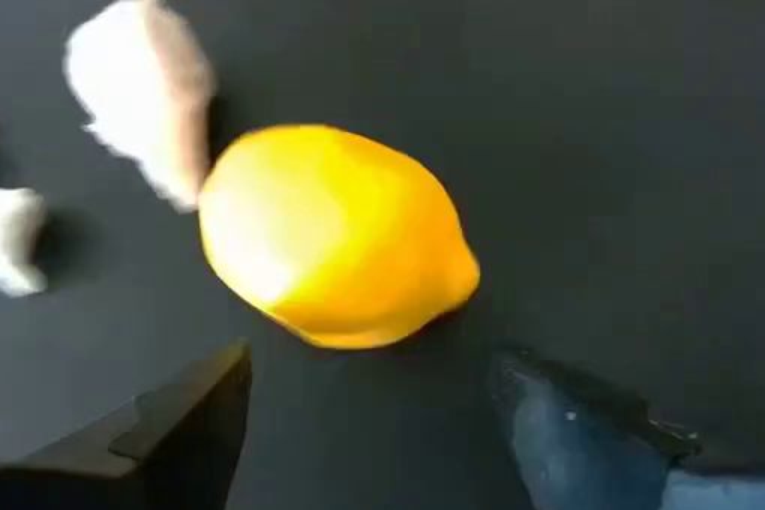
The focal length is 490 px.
- What's the forward offset of the whitish garlic bulb at pixel [152, 98] from the fingertips along the tool axis? [inches] Format: JSON
- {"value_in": 2.5}
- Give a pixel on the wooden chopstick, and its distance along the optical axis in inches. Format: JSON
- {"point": null, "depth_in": null}
- What distance is the round yellow lemon at pixel [336, 237] from the robot's fingertips? [inches] Format: JSON
- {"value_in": 1.2}
